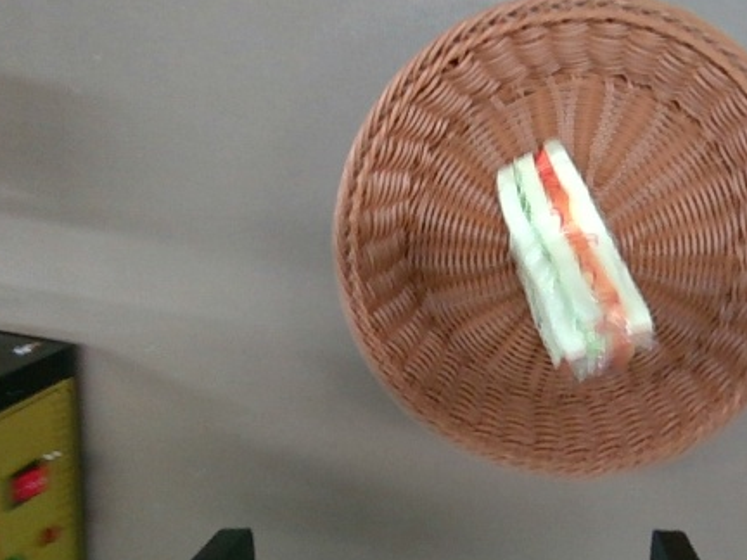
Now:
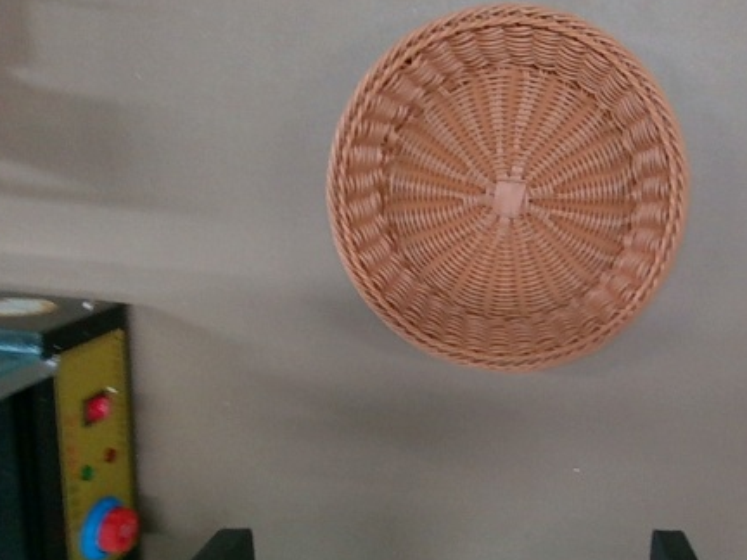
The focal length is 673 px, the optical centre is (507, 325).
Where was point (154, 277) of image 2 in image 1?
[114, 314]
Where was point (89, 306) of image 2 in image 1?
[26, 351]
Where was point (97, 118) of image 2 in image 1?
[45, 109]
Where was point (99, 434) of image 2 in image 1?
[30, 514]
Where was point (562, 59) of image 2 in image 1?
[663, 71]
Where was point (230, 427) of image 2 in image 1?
[202, 502]
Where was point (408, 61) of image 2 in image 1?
[454, 61]
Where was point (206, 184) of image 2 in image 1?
[182, 202]
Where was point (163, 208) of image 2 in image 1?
[127, 229]
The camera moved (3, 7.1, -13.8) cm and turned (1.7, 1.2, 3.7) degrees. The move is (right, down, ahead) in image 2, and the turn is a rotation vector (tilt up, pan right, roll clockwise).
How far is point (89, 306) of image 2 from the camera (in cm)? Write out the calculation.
Same point in image 1: (26, 351)
Lens distortion: small
Corrected for the turn = (26, 351) rotated by (-1.7, -1.2, -3.7) degrees = (7, 404)
Shift in y = 404 - 306 = 98 px
Pixels from centre = 404 - 325 = 79 px
Depth = (focal length · move down - pixels from centre · move ahead) / shift = (673 · 7.1 - 79 · (-13.8)) / 98 = (4778.3 - (-1090.2)) / 98 = 5868.5 / 98 = 59.9 cm
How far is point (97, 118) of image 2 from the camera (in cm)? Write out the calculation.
Same point in image 1: (45, 109)
Lens distortion: small
Corrected for the turn = (45, 109) rotated by (-1.7, -1.2, -3.7) degrees = (15, 159)
Shift in x = 15 - 97 = -82 px
Pixels from centre = 15 - 507 = -492 px
Depth = (focal length · move right - pixels from centre · move ahead) / shift = (673 · 3 - (-492) · (-13.8)) / (-82) = (2019 - 6789.6) / (-82) = -4770.6 / (-82) = 58.2 cm
